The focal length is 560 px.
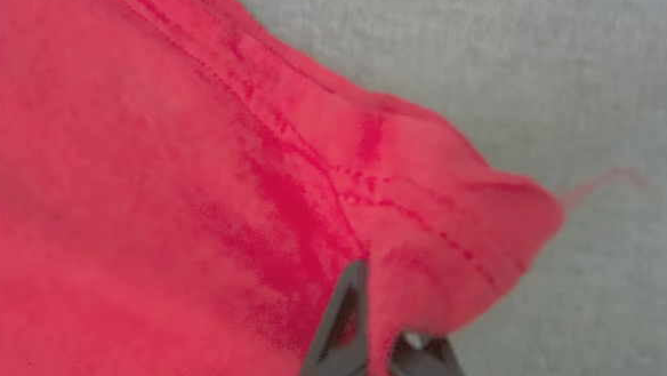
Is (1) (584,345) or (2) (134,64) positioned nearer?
(1) (584,345)

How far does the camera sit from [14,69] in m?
0.179

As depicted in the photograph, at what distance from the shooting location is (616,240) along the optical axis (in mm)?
154

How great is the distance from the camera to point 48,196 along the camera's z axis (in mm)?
172

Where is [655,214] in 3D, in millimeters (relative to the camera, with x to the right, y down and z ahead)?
(93, 7, 154)

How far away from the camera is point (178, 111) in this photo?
0.171m

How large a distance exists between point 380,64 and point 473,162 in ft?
0.130

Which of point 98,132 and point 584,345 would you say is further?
point 98,132

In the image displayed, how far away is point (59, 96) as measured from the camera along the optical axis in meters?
0.176

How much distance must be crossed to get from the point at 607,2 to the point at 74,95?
6.33 inches

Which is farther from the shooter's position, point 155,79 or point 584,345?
point 155,79

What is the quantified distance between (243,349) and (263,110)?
7.0cm

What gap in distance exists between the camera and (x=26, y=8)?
0.180m

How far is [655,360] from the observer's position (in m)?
0.150

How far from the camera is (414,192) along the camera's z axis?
14.6cm

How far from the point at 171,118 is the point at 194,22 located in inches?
1.14

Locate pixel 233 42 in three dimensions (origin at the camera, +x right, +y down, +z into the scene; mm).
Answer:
(-29, -42, 170)

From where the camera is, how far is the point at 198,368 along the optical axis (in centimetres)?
16.2

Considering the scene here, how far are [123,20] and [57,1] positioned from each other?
22 millimetres

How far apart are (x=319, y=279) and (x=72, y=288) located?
0.242ft

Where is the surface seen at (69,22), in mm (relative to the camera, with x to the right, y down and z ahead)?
(-80, -50, 178)
